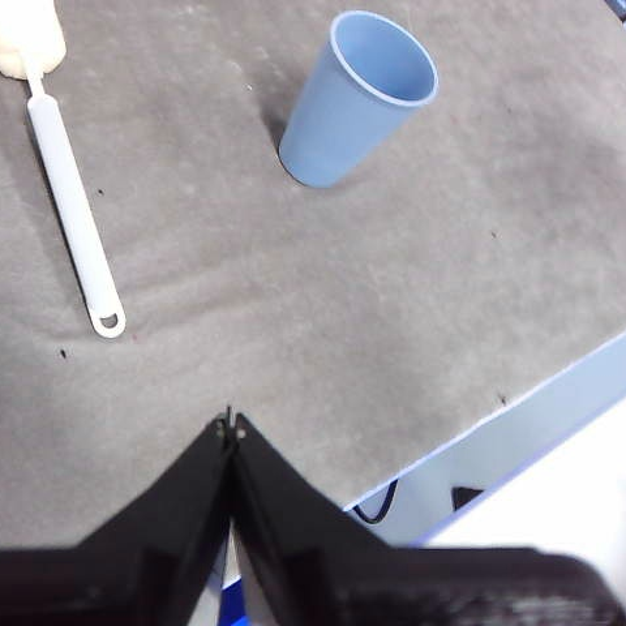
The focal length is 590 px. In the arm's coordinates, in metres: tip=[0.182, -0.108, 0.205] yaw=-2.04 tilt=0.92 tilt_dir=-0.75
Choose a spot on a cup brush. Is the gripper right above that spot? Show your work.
Cup brush: pixel (63, 184)
Spot straight below the gripper: (96, 553)
Error right in the image ≈ -0.045 m
Error up in the image ≈ 0.210 m
Image right, in the arm's axes = (cos(yaw), sin(yaw)) = (cos(-2.04), sin(-2.04)) = (-0.452, -0.892)
Image up, in the arm's axes = (-sin(yaw), cos(yaw)) = (0.892, -0.452)
Move = error right × image right + error up × image up = -0.045 × (-0.452, -0.892) + 0.210 × (0.892, -0.452) = (0.208, -0.055) m
Goal = tip + move = (0.182, -0.108) + (0.208, -0.055) = (0.390, -0.163) m
Distance to move = √(0.208² + (-0.055)²) = 0.215 m
Lined up (within 0.02 m)? 0.215 ≥ 0.02, so no
